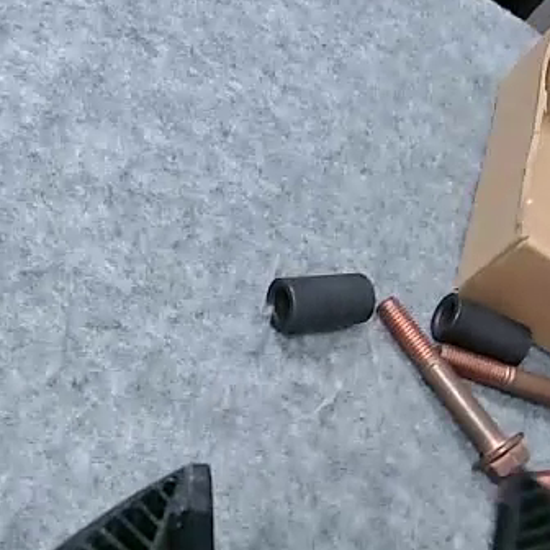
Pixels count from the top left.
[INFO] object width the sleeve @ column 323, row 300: 0.8 inches
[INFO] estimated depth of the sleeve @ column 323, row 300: 10.2 inches
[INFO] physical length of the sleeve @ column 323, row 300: 1.5 inches
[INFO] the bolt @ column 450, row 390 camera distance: 10.5 inches
